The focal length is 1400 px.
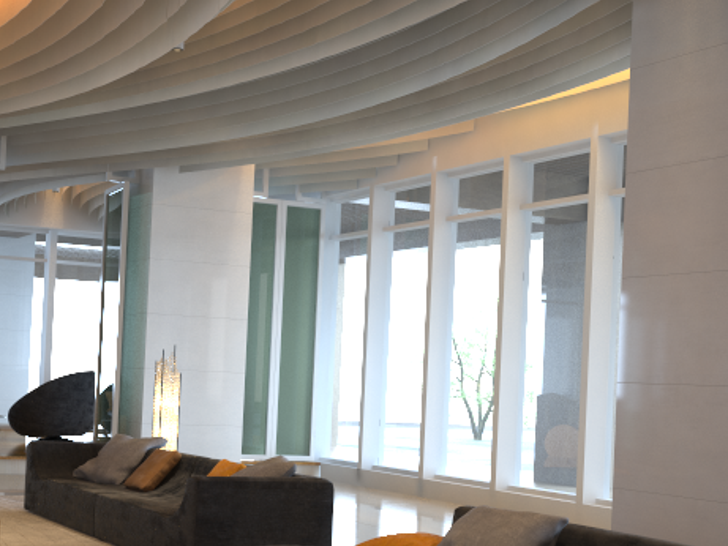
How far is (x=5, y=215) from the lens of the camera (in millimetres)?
22235

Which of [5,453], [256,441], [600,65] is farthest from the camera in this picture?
[256,441]

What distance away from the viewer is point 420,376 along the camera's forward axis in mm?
15578

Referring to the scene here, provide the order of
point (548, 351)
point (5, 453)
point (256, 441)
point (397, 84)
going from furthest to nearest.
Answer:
point (256, 441) → point (5, 453) → point (548, 351) → point (397, 84)

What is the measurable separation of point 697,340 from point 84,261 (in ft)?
55.3

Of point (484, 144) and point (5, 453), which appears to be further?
point (5, 453)

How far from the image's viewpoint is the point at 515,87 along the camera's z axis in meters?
11.3

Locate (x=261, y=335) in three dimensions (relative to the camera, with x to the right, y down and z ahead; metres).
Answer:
(-1.25, 0.76, 16.98)

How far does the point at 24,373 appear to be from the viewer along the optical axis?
22.8 metres

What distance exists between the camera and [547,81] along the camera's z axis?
10894mm

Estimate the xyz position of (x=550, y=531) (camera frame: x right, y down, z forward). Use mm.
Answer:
(801, 1114, 6037)

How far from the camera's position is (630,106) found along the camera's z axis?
8.53 metres

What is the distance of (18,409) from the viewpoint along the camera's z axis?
18.6 m

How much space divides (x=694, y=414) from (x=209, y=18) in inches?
157

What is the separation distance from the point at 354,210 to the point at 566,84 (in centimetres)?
653

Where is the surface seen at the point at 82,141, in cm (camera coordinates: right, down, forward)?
(-303, -142, 1502)

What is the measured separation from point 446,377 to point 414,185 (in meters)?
2.29

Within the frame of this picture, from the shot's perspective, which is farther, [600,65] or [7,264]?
[7,264]

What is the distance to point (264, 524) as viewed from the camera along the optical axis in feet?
26.7

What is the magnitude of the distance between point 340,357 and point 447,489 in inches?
129

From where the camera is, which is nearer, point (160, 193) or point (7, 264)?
point (160, 193)

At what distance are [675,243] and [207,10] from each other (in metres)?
3.41

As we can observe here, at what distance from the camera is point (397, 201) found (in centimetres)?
1635
